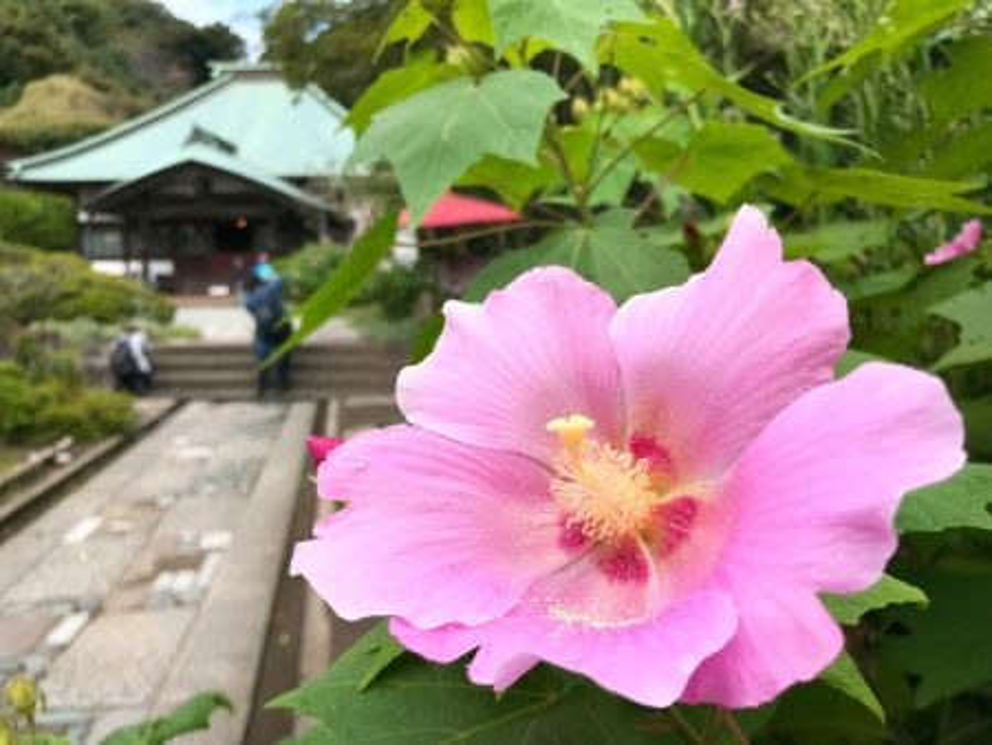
how far away is the flower petal at [818, 519] from the camera in this shot
In centimeters, please. Round it. Answer: ~25 centimetres.
What distance is the pink flower at [631, 479] from the camera at (centimeters)? Round it. Answer: ~26 centimetres.
Estimate the actual length of the pink flower at [631, 479]. In centimeters, please. Round it. Answer: ~11 centimetres.
